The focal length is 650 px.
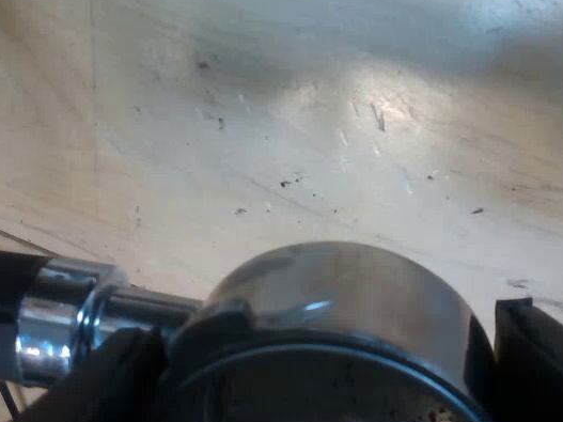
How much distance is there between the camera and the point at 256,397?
115 mm

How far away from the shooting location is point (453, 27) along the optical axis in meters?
0.213

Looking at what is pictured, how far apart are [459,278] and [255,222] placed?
8.8 centimetres

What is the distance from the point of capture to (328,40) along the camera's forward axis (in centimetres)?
23.4

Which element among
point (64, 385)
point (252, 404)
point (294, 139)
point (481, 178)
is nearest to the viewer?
point (64, 385)

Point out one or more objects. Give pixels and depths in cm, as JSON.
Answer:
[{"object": "holder", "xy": [326, 293], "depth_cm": 9.8}]

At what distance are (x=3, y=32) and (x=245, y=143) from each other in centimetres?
12.7

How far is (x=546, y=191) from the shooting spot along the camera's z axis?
21.8 centimetres

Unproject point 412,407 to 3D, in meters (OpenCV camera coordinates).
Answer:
(0.023, 0.035, 0.115)

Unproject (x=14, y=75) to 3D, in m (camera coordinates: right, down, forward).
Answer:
(-0.122, -0.062, 0.309)

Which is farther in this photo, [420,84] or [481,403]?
[420,84]

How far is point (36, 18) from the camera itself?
0.291 metres

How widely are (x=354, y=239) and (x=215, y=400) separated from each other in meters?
0.152

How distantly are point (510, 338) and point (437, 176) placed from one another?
0.139m

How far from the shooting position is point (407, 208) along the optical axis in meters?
0.244

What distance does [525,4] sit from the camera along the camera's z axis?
20.1 cm

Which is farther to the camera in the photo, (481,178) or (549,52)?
(481,178)

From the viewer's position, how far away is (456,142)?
0.226m
